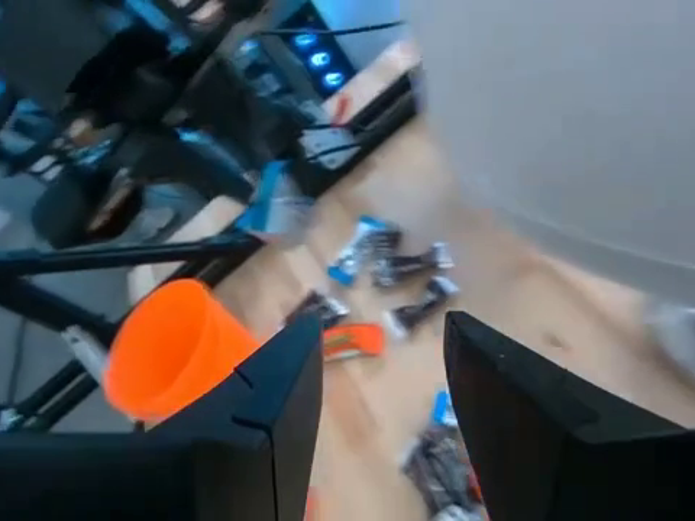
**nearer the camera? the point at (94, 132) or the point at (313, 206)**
point at (94, 132)

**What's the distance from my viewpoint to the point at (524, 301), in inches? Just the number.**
17.0

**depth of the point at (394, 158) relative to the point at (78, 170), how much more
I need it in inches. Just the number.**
15.3

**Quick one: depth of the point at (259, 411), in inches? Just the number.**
2.5

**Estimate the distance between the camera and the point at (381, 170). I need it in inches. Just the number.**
24.9

